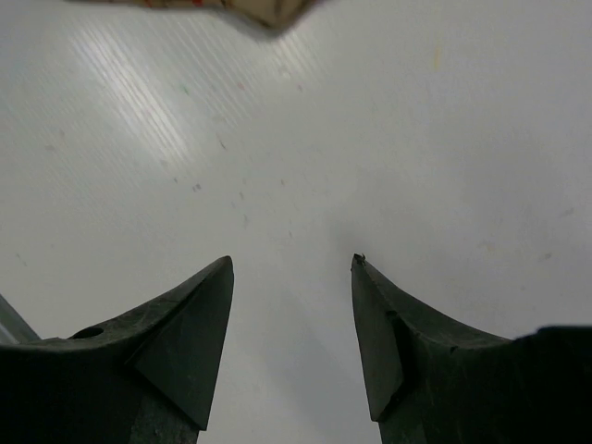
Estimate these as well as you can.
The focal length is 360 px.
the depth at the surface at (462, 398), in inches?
Roughly 2.0 inches.
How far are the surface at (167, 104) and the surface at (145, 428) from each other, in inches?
Around 9.0 inches.
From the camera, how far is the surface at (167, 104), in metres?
Maybe 0.254 metres.
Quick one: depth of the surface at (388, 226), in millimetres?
272 millimetres or so.
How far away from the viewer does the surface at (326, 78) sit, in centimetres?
Somewhere near 25.0 centimetres.
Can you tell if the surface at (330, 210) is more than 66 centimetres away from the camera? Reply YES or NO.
NO
